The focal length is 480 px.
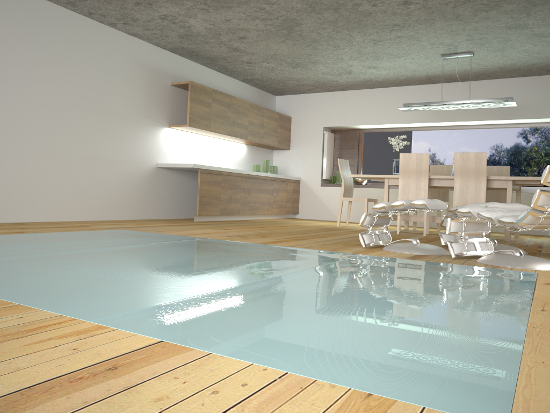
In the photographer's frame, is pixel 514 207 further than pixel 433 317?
Yes

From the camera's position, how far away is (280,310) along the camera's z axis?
165 centimetres

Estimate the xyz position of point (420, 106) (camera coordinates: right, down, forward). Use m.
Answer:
(2.06, -1.22, 6.74)

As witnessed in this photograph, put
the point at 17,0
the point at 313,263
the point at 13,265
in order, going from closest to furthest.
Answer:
the point at 13,265
the point at 313,263
the point at 17,0

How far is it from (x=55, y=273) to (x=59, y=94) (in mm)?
3887

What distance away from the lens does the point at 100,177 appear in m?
5.98

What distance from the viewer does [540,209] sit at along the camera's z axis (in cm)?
302

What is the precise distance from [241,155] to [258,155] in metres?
0.56

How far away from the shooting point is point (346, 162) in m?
7.33

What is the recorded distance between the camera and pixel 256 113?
27.4 ft

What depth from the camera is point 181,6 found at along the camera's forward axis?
17.3 ft

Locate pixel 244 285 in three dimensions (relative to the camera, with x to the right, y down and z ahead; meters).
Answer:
(-0.13, 0.41, 2.09)

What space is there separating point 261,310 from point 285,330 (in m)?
0.26

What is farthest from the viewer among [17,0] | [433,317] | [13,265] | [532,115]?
[532,115]

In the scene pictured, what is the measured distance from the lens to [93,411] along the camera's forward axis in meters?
0.84

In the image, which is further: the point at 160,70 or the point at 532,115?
the point at 532,115

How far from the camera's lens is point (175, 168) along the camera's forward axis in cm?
697

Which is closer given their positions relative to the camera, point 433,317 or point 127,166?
point 433,317

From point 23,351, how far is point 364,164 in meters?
8.40

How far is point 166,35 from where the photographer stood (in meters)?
6.27

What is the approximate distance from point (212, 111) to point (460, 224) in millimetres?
4662

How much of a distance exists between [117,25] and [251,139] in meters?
3.01

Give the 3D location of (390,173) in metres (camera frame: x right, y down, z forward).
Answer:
(2.16, -0.34, 8.89)
